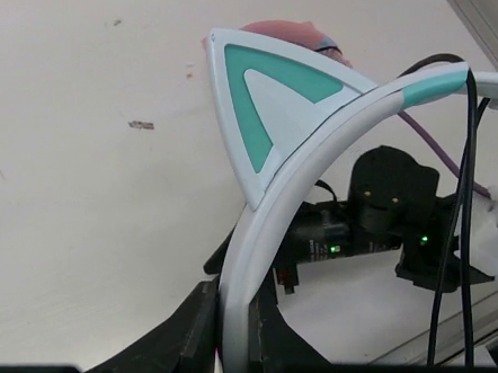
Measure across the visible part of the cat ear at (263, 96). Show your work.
Actual span ≈ 3.6 cm
Edges: (208, 41), (305, 138)
Span in pixels = √((305 − 208)² + (138 − 41)²) = 137 px
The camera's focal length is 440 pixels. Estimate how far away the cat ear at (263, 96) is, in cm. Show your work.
Distance = focal length × actual span / span in pixels = 440 × 3.6 / 137 = 11.6 cm
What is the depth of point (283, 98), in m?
0.119
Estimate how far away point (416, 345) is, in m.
0.533
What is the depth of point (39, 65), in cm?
56.7
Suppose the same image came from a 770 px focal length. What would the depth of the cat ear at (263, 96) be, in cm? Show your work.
Distance = focal length × actual span / span in pixels = 770 × 3.6 / 137 = 20.2 cm
